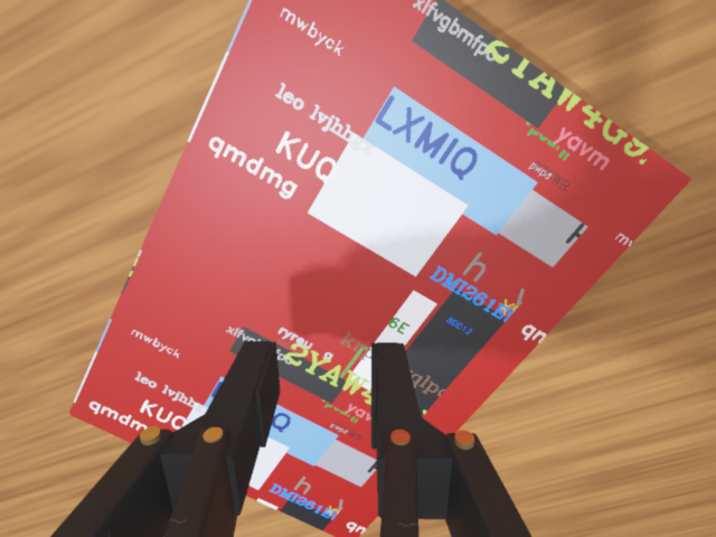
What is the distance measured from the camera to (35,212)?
0.20 metres

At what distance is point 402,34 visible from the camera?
0.14 metres

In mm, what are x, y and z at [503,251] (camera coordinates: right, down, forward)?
(55, -6, 170)

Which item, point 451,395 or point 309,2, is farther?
point 451,395

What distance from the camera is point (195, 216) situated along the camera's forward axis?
6.74 inches

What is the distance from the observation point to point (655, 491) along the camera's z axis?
24.3cm

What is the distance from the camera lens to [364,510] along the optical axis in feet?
0.75

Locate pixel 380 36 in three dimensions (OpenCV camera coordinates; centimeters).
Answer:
(0.7, -7.3, 14.4)

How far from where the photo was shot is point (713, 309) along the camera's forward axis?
0.20 m

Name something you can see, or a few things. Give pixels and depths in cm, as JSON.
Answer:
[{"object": "book", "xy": [366, 236], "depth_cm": 17.1}]

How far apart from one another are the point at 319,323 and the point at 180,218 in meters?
0.07

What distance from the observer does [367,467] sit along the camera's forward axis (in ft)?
0.71

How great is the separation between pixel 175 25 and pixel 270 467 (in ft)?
0.64

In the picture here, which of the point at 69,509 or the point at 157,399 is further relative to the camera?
the point at 69,509

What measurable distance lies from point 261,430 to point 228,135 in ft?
0.32

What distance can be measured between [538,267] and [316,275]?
0.279 ft

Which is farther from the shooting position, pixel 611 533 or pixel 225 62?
pixel 611 533

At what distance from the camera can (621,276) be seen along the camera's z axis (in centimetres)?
19.5
